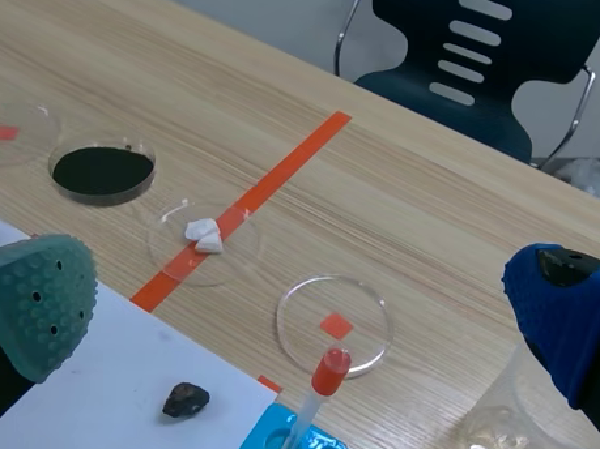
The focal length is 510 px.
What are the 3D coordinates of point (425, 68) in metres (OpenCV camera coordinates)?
(0.275, -0.342, 1.111)

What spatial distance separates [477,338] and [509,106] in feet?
2.765

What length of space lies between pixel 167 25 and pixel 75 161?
0.261 m

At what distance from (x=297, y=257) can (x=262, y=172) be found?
104 millimetres

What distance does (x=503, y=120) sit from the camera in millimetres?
1074

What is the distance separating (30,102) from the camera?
0.515 meters

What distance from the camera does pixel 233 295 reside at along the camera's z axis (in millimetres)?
391

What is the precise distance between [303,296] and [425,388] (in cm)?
11.3

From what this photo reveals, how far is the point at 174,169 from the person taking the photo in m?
0.476

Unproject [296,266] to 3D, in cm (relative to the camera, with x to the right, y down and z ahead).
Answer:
(-0.2, 3.5, 41.5)

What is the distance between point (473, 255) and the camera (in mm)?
445

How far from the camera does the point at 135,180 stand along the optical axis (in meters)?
0.453

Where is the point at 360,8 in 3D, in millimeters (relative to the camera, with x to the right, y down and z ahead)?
(150, -534, 1274)

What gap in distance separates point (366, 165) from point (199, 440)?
0.302 metres

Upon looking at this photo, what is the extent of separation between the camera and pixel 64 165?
0.458 metres

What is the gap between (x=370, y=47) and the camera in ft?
4.403

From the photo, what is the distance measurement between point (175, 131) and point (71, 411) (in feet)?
0.923

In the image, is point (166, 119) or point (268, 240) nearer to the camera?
point (268, 240)

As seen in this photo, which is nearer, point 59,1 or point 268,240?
point 268,240

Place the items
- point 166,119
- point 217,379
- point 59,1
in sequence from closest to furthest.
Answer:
point 217,379, point 166,119, point 59,1

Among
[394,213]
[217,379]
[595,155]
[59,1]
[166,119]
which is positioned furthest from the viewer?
[595,155]

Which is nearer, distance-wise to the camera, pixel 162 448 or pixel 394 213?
pixel 162 448

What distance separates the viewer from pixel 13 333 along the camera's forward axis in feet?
0.286
